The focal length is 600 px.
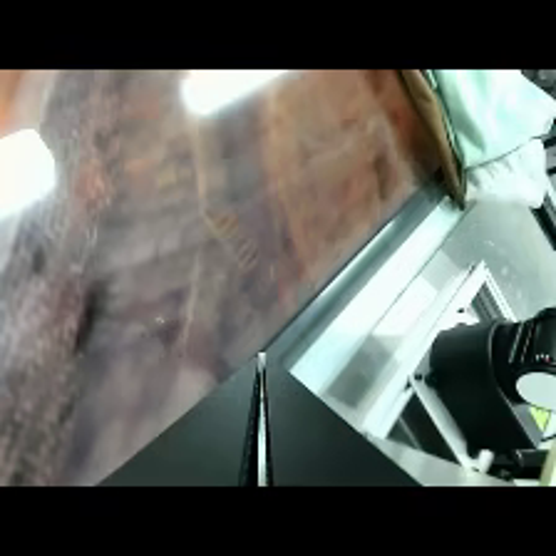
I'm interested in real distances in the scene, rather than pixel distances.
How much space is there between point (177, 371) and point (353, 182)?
321 mm

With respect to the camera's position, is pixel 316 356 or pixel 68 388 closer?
pixel 68 388

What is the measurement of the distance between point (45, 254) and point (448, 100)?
57.2 centimetres

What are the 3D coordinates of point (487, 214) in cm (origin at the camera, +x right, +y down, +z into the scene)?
(32.7, -10.5, 85.2)

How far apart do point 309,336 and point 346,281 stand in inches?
3.35

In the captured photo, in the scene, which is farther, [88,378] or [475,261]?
[475,261]

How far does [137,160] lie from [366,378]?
0.31 meters

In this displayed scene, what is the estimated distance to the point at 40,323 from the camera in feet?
1.34

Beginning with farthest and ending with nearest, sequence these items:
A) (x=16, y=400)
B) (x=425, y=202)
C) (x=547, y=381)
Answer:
(x=425, y=202) > (x=547, y=381) > (x=16, y=400)

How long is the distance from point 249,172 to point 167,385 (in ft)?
0.73

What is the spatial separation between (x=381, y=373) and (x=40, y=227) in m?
0.37

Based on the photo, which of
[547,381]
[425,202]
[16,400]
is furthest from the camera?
[425,202]

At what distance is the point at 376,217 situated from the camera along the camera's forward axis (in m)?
0.68

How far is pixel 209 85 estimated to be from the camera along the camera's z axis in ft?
1.82

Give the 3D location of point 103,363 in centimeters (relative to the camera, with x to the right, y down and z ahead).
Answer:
(-11.3, 5.5, 43.1)

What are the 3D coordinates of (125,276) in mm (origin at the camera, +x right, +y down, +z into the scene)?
(-102, -9, 456)

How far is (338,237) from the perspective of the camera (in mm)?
633

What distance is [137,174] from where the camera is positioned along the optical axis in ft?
1.58

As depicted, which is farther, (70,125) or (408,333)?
(408,333)

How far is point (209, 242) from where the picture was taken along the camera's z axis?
0.52 metres

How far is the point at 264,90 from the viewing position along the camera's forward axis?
603 millimetres

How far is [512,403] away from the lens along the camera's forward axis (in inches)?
23.68

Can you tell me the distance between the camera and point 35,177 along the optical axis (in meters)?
0.43
